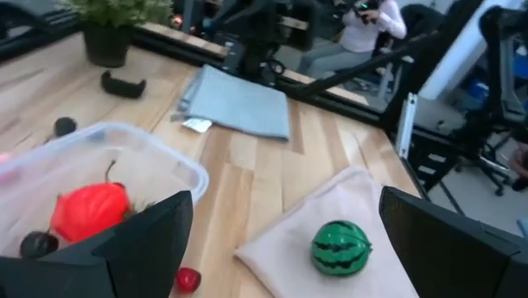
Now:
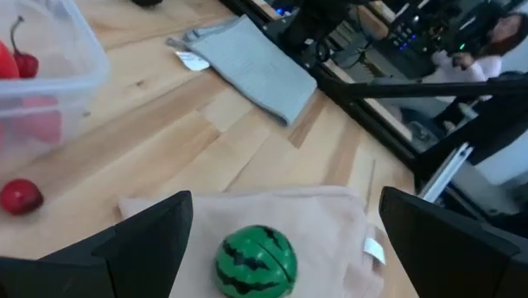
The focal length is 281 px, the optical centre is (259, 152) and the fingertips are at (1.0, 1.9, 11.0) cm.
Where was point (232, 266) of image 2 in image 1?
[332, 255]
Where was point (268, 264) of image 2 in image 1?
[352, 242]
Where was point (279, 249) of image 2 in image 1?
[350, 230]
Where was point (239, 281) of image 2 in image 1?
[342, 262]
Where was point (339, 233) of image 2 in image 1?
[366, 202]
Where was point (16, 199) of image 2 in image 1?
[188, 282]
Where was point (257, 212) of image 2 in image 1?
[313, 215]
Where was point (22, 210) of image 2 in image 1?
[193, 288]
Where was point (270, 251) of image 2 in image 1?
[346, 234]
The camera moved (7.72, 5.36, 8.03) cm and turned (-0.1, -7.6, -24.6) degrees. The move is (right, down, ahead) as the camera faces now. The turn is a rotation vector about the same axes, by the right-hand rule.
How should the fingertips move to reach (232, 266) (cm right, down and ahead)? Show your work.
Same point in image 1: (332, 255)
Lens distortion: small
Corrected for the turn = (332, 255) rotated by (0.1, 7.6, 24.6) degrees = (320, 288)
Parallax in x = 320 - 232 = 88 px
Pixels from centre = 320 - 259 = 61 px
Depth = (focal length * move right - pixels from centre * move ahead) / parallax = (281 * 7.72 - 61 * 8.03) / 88 = (2169.32 - 489.83) / 88 = 1679.49 / 88 = 19.1 cm
Right of the camera = (x - centre x) * depth / focal length = (232 - 259) * 19.1 / 281 = -1.8 cm
Down from the camera = (y - centre y) * depth / focal length = (266 - 152) * 19.1 / 281 = 7.7 cm
From the fingertips = (right, down, depth) - fingertips = (-1.8, 7.7, 19.1) - (1.0, 1.9, 11.0) = (-2.8, 5.8, 8.1) cm
Is that point where the fingertips would close? no
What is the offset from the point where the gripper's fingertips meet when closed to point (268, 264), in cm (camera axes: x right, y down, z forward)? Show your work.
Same point in image 1: (352, 242)
Lens distortion: small
Corrected for the turn = (352, 242) rotated by (0.1, 7.6, 24.6) degrees = (345, 285)
Parallax in x = 345 - 268 = 77 px
Pixels from centre = 345 - 259 = 86 px
Depth = (focal length * move right - pixels from centre * move ahead) / parallax = (281 * 7.72 - 86 * 8.03) / 77 = (2169.32 - 690.58) / 77 = 1478.74 / 77 = 19.2 cm
Right of the camera = (x - centre x) * depth / focal length = (268 - 259) * 19.2 / 281 = 0.6 cm
Down from the camera = (y - centre y) * depth / focal length = (264 - 152) * 19.2 / 281 = 7.7 cm
From the fingertips = (right, down, depth) - fingertips = (0.6, 7.7, 19.2) - (1.0, 1.9, 11.0) = (-0.4, 5.8, 8.2) cm
Is that point where the fingertips would close? no
